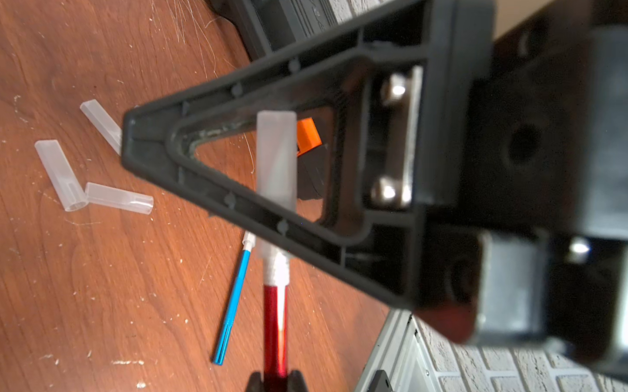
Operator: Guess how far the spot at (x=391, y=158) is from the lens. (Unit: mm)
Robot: 80
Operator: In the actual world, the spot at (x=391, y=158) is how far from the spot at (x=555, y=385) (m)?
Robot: 0.704
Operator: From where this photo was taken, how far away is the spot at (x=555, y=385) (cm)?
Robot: 55.8
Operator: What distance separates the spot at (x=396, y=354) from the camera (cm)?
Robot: 48.1
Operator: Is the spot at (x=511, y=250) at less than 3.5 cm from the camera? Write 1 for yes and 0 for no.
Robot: 0
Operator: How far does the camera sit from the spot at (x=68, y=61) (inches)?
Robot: 7.4
